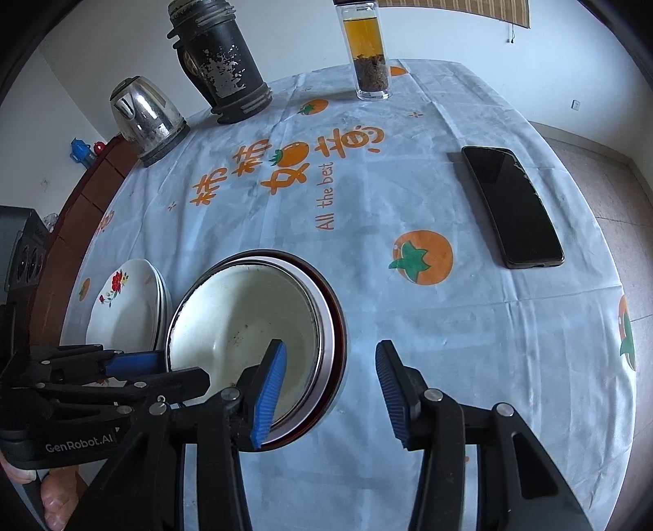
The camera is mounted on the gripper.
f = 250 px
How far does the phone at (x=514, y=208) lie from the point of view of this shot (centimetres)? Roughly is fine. 19
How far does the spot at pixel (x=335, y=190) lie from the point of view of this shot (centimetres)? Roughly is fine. 26
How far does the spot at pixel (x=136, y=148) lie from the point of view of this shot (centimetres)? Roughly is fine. 44
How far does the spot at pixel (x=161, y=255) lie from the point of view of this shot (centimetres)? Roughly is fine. 29
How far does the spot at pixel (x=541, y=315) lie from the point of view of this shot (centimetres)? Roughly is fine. 15
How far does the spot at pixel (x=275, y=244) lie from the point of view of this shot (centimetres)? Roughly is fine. 25
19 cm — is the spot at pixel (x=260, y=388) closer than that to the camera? yep
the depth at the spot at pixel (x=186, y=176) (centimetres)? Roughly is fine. 37
